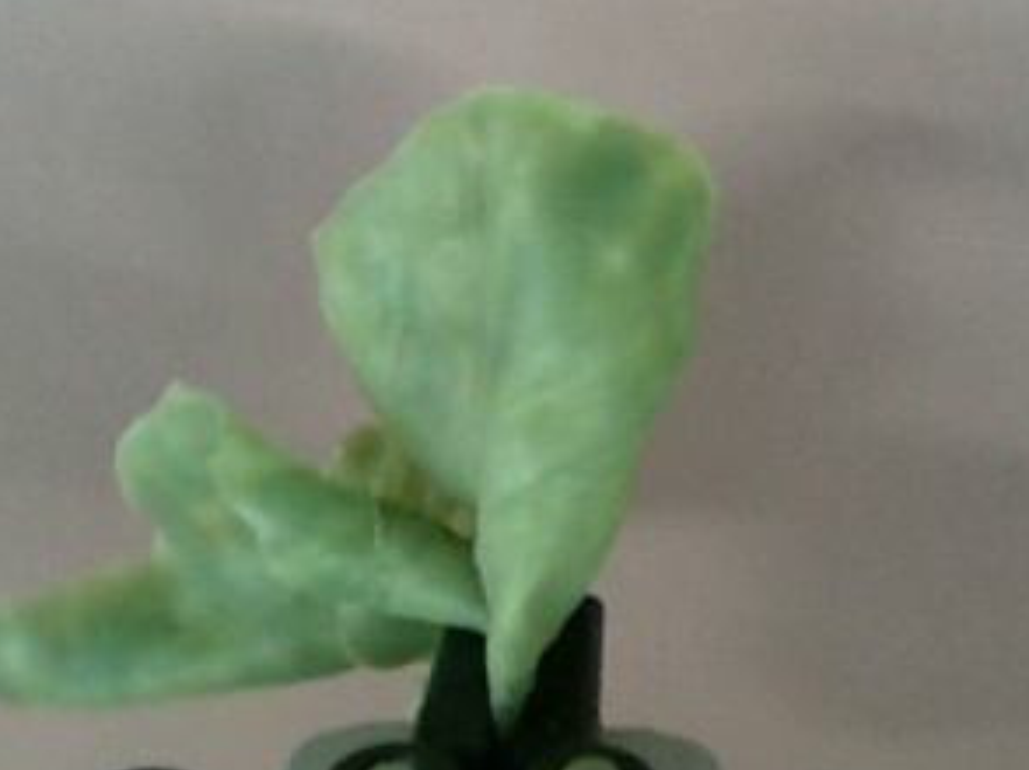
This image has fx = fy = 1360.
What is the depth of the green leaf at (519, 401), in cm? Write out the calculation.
Physical size ≈ 3.8 cm
Opposite edges: (330, 325), (641, 450)
Size in pixels = √((641 - 330)² + (450 - 325)²) = 335 px
Distance = focal length · physical size / size in pixels = 1360 · 3.8 / 335 = 15.4 cm
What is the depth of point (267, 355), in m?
0.240
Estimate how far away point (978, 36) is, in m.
0.223
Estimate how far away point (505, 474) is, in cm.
14.3
